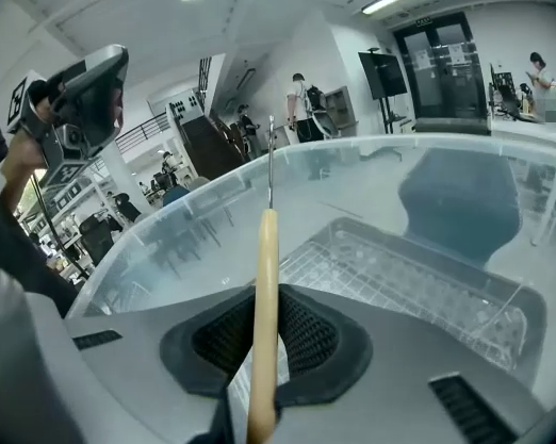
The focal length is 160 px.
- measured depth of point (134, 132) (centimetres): 493.2
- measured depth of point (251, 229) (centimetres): 41.6
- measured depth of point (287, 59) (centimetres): 228.6
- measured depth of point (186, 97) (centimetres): 608.8
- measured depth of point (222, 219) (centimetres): 36.7
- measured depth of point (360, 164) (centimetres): 24.4
